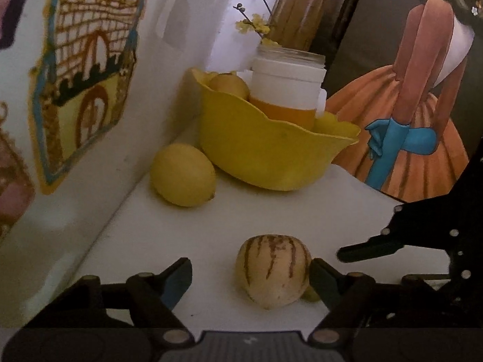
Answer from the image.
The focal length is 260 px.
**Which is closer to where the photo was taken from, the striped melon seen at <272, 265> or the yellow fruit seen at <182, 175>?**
The striped melon

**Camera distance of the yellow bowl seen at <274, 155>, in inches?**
9.5 inches

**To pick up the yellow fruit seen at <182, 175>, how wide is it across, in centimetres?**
5.7 centimetres

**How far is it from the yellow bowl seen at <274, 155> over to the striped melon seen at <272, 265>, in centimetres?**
12.5 centimetres

